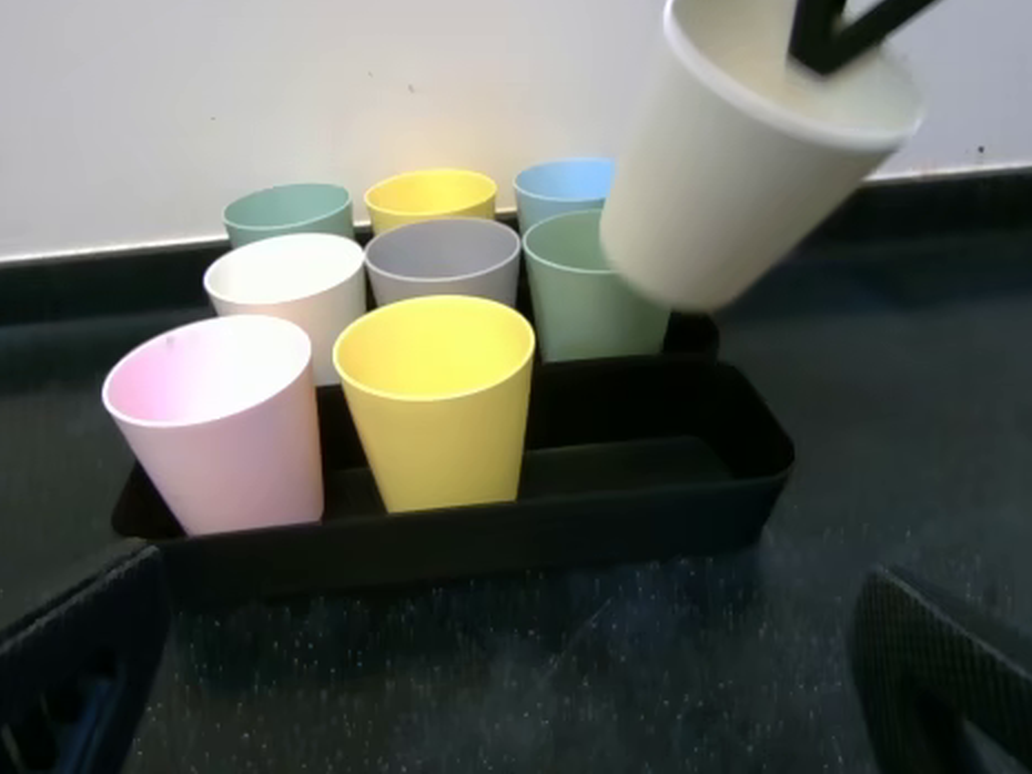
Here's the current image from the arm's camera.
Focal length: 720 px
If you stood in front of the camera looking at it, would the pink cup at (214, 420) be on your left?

no

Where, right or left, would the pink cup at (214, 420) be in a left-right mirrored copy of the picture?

right

